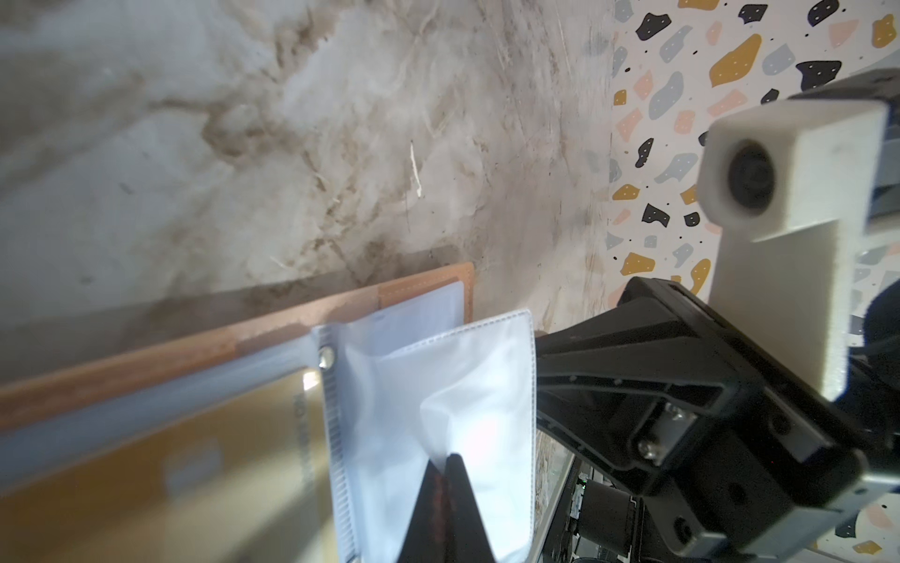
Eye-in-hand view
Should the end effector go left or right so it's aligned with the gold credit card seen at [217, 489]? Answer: left
